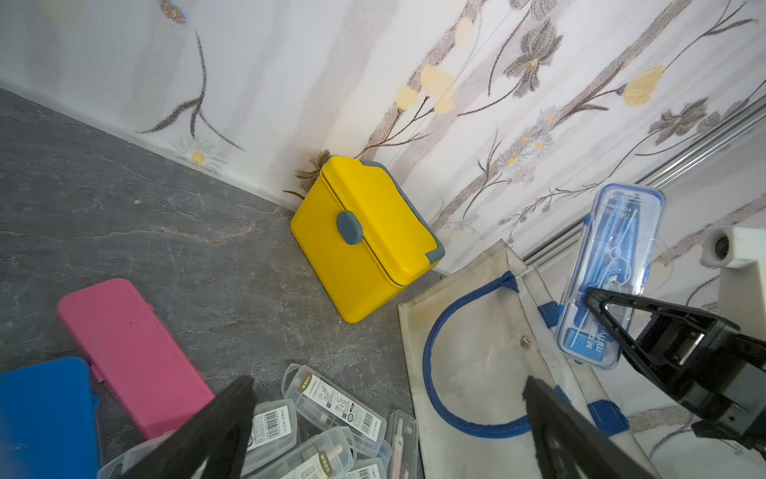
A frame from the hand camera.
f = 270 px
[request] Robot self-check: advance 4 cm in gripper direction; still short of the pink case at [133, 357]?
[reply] yes
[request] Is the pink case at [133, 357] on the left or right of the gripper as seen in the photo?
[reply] left
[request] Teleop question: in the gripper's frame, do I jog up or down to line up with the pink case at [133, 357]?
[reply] down
